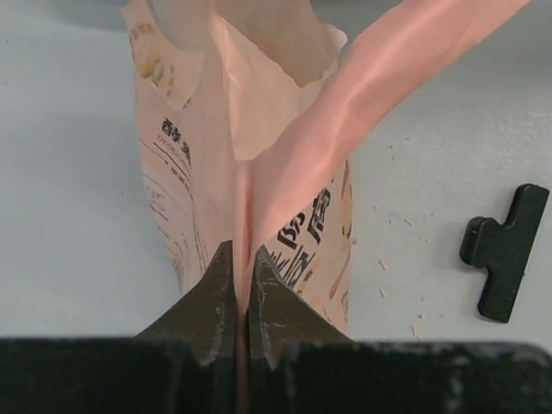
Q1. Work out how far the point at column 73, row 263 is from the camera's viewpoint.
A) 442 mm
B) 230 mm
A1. A

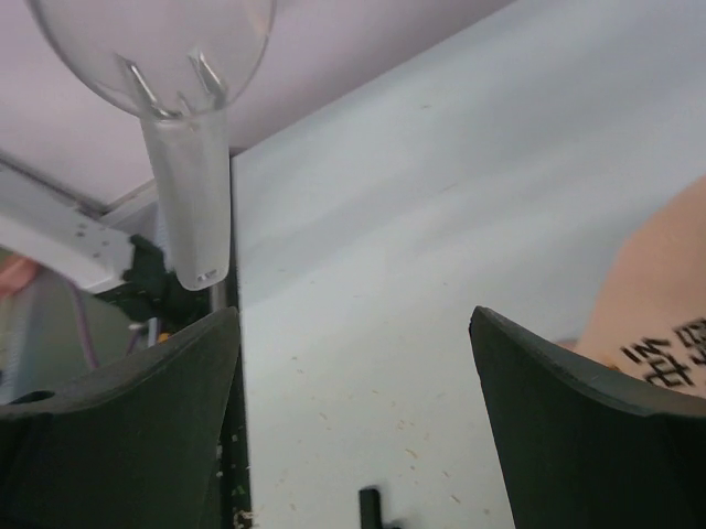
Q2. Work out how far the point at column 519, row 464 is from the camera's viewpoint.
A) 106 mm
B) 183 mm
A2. A

